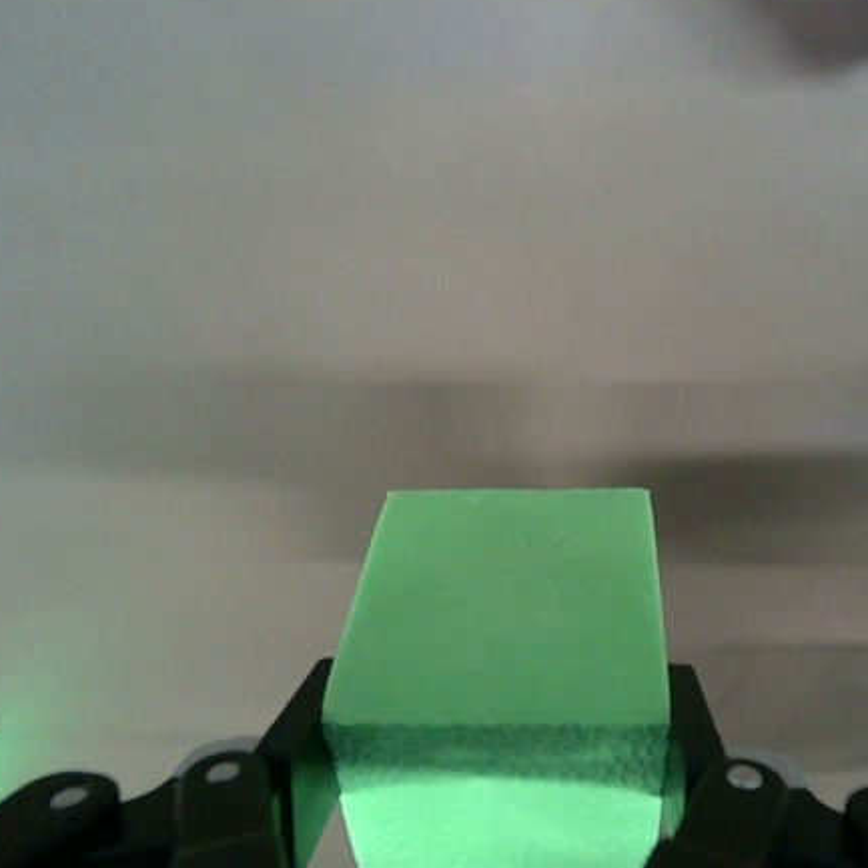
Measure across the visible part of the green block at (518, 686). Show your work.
Actual span: about 6.0 cm
Opposite edges: (327, 688), (666, 685)
Span in pixels = sqrt((666 - 327)^2 + (688 - 685)^2) = 339 px
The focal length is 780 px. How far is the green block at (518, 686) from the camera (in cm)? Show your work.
Depth = focal length * actual span / span in pixels = 780 * 6.0 / 339 = 13.8 cm
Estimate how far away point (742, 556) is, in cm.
28.1
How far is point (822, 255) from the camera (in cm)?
21.5
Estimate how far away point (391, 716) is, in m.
0.131
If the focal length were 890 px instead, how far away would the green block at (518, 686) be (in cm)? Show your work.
Depth = focal length * actual span / span in pixels = 890 * 6.0 / 339 = 15.8 cm
